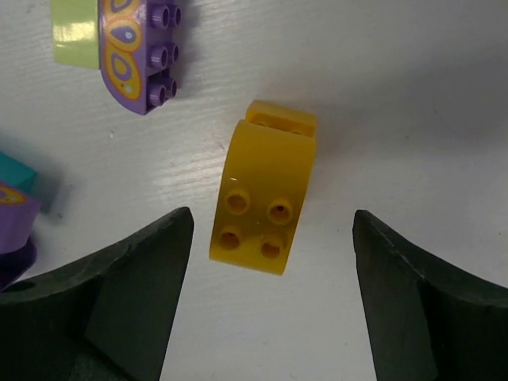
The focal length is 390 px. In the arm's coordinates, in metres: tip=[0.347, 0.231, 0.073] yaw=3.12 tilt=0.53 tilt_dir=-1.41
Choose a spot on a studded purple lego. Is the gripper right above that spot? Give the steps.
Studded purple lego: at (139, 11)
Spot straight below the gripper: (271, 219)
Error right in the image ≈ -0.047 m
Error up in the image ≈ 0.074 m
Image right, in the arm's axes = (cos(yaw), sin(yaw)) = (cos(3.12), sin(3.12)) = (-1.000, 0.022)
Image up, in the arm's axes = (-sin(yaw), cos(yaw)) = (-0.022, -1.000)
Move = error right × image right + error up × image up = -0.047 × (-1.000, 0.022) + 0.074 × (-0.022, -1.000) = (0.045, -0.075) m
Goal = tip + move = (0.347, 0.231) + (0.045, -0.075) = (0.392, 0.156) m
Distance to move = √(0.045² + (-0.075)²) = 0.087 m
Lined up (within 0.02 m)? 0.087 ≥ 0.02, so no
